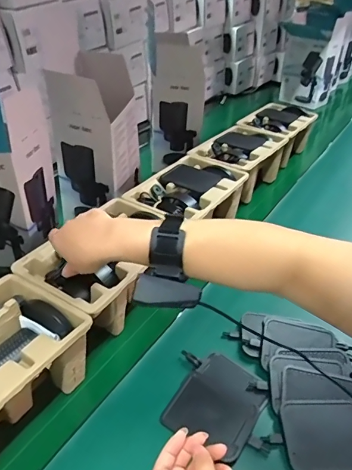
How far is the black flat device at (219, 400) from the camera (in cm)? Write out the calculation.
Edges: (181, 351), (266, 402)
Physical span ≈ 12.3 cm
Apparent span = √((266 - 181)² + (402 - 351)²) = 99 px
Focal length ≈ 400 px
Distance = focal length × physical span / apparent span = 400 × 12.3 / 99 = 49.7 cm
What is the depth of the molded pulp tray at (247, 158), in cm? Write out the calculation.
Edges: (222, 132), (274, 181)
Physical span ≈ 16.7 cm
Apparent span = √((274 - 222)² + (181 - 132)²) = 71 px
Distance = focal length × physical span / apparent span = 400 × 16.7 / 71 = 94.1 cm
